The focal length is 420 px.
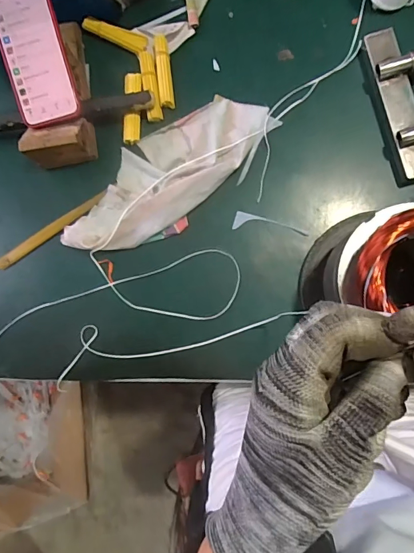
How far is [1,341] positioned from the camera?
0.595 m

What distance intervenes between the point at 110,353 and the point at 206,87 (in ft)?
1.293

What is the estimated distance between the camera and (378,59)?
0.536 m

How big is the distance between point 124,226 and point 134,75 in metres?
0.217

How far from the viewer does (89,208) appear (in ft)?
1.947

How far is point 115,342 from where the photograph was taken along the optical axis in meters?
0.582

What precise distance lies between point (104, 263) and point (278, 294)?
24.2 centimetres

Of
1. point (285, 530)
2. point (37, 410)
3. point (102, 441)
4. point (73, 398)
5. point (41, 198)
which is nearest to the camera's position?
point (285, 530)

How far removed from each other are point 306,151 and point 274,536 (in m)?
0.485

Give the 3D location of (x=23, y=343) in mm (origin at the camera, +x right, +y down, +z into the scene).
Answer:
(-261, 95, 594)

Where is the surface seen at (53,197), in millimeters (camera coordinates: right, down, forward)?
(-237, -122, 645)

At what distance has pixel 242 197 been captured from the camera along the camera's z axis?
56.7cm

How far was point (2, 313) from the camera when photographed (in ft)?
1.967

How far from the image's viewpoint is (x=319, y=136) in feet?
1.859

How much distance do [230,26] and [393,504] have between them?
1.956 feet

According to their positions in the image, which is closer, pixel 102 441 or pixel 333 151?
pixel 333 151

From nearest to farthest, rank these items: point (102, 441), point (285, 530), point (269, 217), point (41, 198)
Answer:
point (285, 530), point (269, 217), point (41, 198), point (102, 441)

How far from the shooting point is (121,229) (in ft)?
1.843

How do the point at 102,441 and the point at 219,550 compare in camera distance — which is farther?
the point at 102,441

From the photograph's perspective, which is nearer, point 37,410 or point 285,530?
point 285,530

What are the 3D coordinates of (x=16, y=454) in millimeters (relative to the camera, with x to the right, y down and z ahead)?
(-485, 452, 1061)

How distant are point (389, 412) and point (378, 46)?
1.689 feet

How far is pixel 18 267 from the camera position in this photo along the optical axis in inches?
23.57
